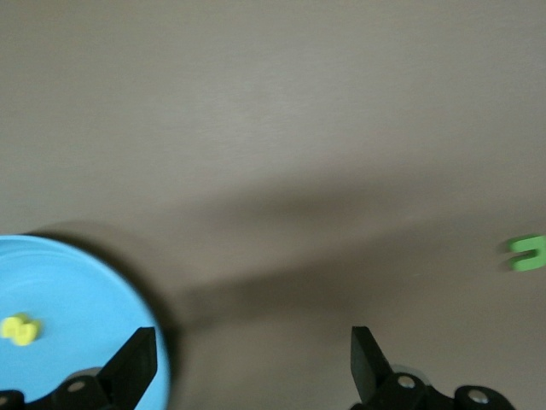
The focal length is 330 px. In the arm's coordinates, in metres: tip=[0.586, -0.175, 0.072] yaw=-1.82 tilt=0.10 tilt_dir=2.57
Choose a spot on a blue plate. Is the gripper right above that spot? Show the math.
Blue plate: at (88, 309)
Going straight down, the gripper lands at: (265, 273)
Gap right in the picture ≈ -0.132 m
Gap up in the picture ≈ -0.025 m
Picture right, in the arm's axes = (cos(yaw), sin(yaw)) = (cos(-1.82), sin(-1.82)) = (-0.247, -0.969)
Picture up, in the arm's axes = (-sin(yaw), cos(yaw)) = (0.969, -0.247)
Move = gap right × picture right + gap up × picture up = -0.132 × (-0.247, -0.969) + (-0.025) × (0.969, -0.247) = (0.008, 0.134) m
New position = tip + move = (0.586, -0.175) + (0.008, 0.134) = (0.594, -0.041) m
Distance to move = √(0.008² + 0.134²) = 0.134 m
Lined up (within 0.02 m)? 0.134 ≥ 0.02, so no
